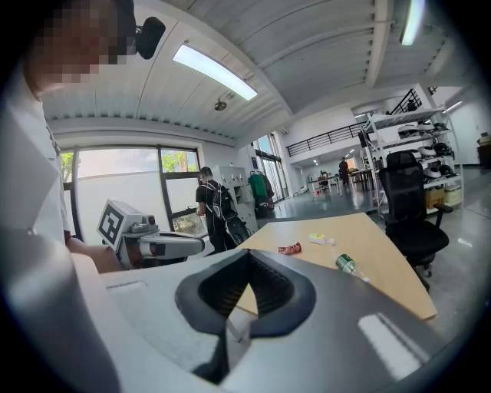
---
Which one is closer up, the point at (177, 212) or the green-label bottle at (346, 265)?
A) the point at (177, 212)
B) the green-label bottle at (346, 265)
B
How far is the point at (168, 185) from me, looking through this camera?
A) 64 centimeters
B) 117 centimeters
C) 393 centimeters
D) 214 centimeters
D
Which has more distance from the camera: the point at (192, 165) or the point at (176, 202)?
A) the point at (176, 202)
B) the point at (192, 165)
B
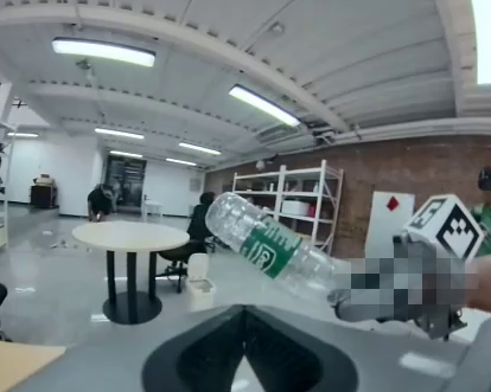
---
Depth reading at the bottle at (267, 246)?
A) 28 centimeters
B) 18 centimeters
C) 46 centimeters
B
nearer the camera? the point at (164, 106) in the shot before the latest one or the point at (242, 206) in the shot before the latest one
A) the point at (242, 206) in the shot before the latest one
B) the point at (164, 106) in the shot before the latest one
B
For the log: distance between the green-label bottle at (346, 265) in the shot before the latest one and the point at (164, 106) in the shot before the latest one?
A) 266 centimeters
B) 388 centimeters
A
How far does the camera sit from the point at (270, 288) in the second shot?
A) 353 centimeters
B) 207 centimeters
B
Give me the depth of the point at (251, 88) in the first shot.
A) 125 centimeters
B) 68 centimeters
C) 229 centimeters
A
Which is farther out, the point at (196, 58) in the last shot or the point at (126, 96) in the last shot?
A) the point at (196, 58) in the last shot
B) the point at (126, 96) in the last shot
B
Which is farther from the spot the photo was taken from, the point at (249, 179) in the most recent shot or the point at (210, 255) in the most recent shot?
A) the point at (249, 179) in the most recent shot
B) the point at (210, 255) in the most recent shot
A
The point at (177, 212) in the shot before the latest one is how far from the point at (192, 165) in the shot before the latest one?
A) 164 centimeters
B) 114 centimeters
B
